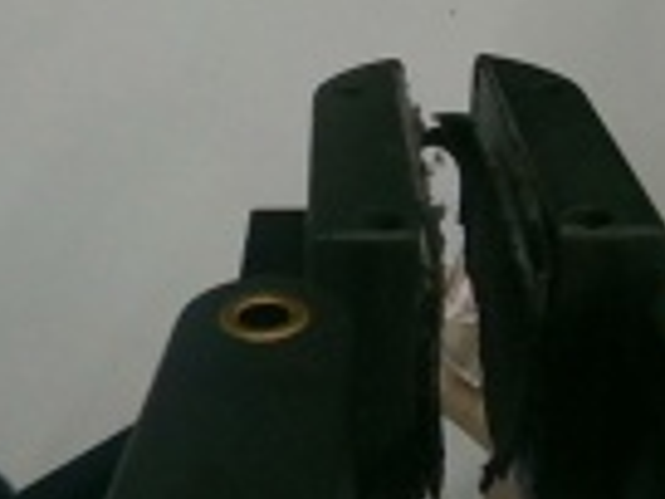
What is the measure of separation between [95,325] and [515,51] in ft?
0.481

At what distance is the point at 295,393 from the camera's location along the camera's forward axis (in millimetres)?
68

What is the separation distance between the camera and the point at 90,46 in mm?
248

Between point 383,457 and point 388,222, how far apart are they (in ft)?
0.061

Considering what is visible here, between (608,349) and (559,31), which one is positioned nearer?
(608,349)

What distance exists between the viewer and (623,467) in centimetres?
8.3

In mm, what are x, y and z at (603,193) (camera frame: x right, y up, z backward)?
(22, 5, -85)

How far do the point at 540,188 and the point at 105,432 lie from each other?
0.136m

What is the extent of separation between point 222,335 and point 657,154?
24.0 centimetres

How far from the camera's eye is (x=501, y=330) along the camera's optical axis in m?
0.092

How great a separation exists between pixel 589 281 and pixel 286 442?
0.093ft

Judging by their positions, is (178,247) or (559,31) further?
(559,31)

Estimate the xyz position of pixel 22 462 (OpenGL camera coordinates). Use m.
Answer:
(-0.055, -0.038, -0.195)

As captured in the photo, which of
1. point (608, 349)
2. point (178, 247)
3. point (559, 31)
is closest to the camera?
point (608, 349)

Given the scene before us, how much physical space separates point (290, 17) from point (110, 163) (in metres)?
0.070

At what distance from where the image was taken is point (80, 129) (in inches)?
9.29

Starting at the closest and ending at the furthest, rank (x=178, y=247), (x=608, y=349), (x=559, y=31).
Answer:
(x=608, y=349)
(x=178, y=247)
(x=559, y=31)

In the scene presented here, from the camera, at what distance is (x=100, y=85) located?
0.243 meters

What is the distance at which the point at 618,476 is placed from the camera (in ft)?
0.276

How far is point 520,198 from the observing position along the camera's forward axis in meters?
0.090

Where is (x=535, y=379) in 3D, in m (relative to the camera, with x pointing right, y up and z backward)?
(0.016, -0.010, -0.083)

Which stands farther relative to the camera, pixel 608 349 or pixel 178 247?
pixel 178 247

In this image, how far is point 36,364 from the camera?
0.205 metres
